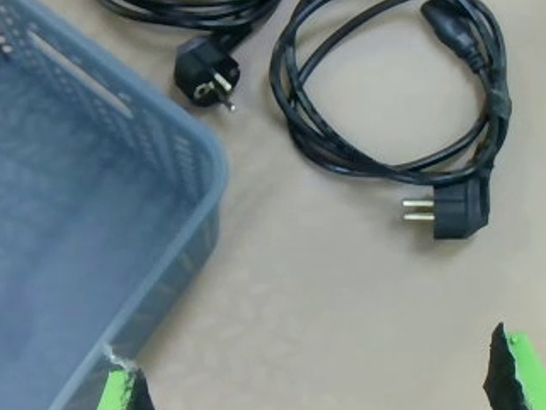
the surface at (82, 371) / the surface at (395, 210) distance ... 9 in
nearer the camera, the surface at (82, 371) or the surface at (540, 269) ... the surface at (82, 371)
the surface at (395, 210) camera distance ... 15 in
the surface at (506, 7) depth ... 16 in
